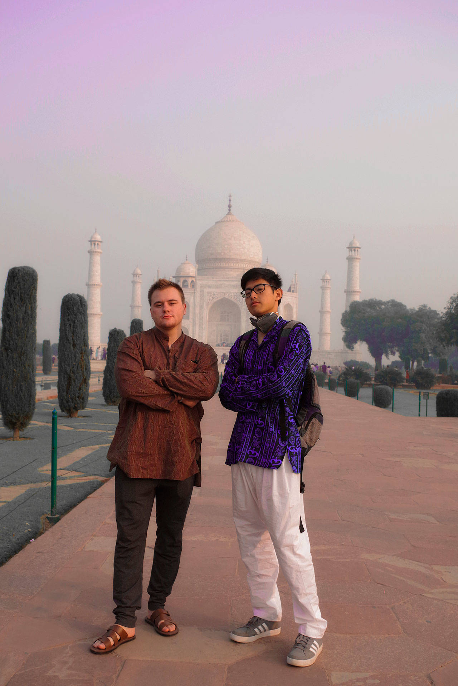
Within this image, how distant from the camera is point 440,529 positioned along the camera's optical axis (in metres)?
3.56

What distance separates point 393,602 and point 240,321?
4130cm

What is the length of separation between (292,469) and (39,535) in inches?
84.6

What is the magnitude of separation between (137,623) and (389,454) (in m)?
4.72

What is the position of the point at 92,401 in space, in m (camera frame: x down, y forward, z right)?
(1.36, 13.88, -3.19)

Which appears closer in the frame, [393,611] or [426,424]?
[393,611]

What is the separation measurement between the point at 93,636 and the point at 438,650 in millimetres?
1193

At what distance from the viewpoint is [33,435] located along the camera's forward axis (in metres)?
7.90

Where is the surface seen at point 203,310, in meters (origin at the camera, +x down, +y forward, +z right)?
(-2.29, 41.50, -1.81)

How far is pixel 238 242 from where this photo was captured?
145ft

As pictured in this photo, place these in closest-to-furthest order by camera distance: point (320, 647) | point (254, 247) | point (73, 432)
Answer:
point (320, 647)
point (73, 432)
point (254, 247)

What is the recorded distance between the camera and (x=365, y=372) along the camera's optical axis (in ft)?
85.5

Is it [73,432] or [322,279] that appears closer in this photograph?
[73,432]

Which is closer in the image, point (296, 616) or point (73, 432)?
point (296, 616)

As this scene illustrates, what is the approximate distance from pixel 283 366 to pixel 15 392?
6347 mm

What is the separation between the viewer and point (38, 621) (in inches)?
85.9

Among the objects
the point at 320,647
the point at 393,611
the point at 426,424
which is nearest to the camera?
the point at 320,647

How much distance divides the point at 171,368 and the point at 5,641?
109 centimetres

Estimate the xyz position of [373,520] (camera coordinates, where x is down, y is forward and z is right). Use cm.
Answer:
(112, 373, 91)

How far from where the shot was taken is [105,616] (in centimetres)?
225

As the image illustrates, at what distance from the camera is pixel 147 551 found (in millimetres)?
3057

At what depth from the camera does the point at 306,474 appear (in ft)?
17.0

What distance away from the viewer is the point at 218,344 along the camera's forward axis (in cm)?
4212
